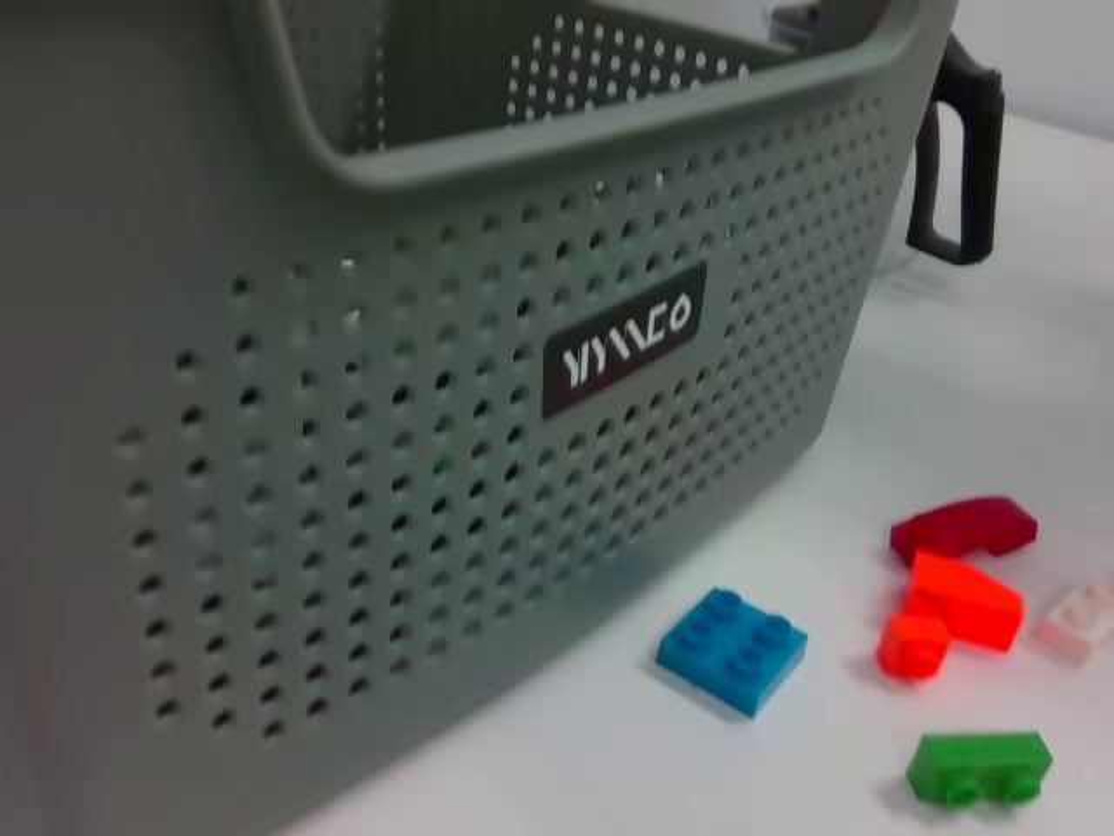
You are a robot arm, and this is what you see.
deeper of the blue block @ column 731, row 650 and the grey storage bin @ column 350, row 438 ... The blue block
